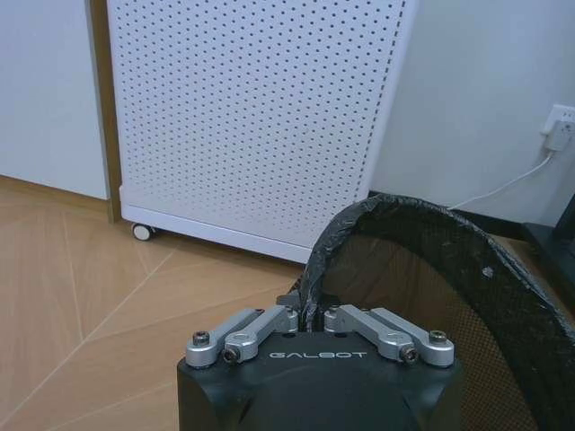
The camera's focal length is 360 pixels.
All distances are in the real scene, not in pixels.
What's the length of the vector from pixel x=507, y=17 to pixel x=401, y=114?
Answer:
~14.1 inches.
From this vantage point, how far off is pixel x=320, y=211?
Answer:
~29.1 inches.
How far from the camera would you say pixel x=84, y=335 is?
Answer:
~24.3 inches.
